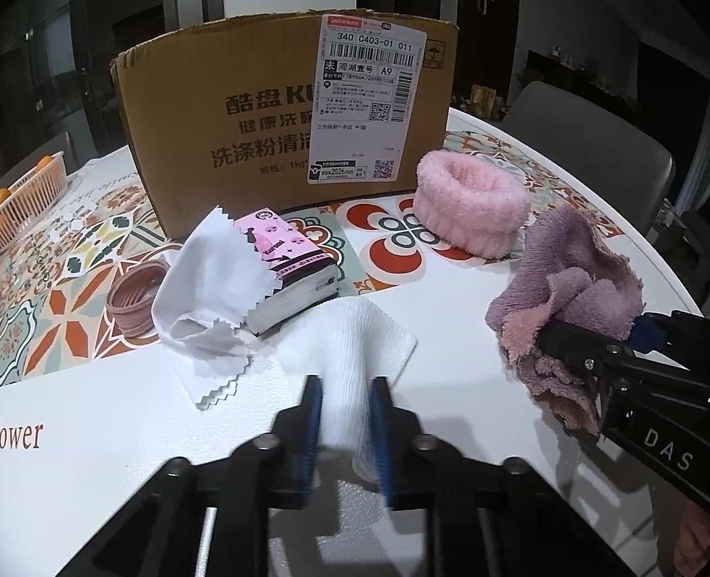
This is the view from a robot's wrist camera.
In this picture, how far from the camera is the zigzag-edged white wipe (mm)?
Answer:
127 mm
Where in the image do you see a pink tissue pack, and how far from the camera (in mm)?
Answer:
(291, 271), 135 mm
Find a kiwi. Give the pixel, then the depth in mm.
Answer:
I can't answer that: there isn't a kiwi in the photo.
